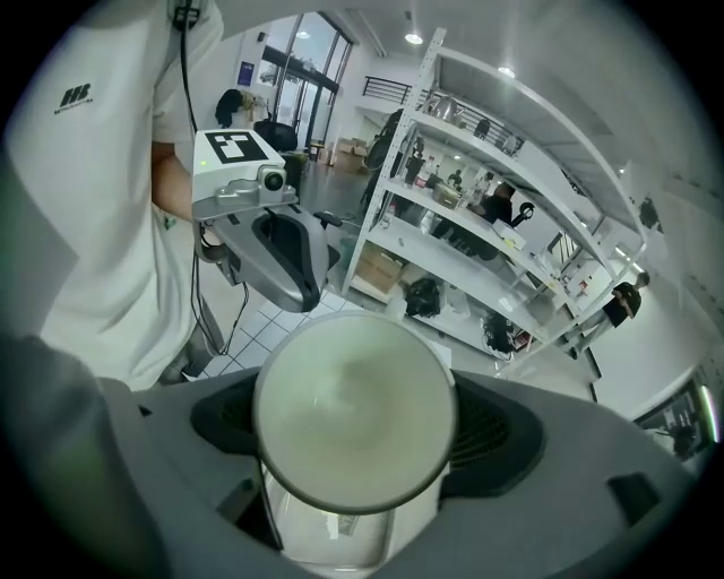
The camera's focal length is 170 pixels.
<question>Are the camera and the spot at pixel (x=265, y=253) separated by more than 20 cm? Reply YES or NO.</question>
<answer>NO</answer>
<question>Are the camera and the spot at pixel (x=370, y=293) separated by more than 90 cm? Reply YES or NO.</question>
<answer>YES</answer>
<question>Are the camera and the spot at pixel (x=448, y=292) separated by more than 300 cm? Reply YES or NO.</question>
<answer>NO</answer>
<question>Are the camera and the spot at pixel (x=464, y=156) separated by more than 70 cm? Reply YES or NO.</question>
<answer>YES</answer>
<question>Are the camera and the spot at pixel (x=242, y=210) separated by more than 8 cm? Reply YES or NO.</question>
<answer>YES</answer>
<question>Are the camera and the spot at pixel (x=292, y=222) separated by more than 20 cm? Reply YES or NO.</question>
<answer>NO</answer>
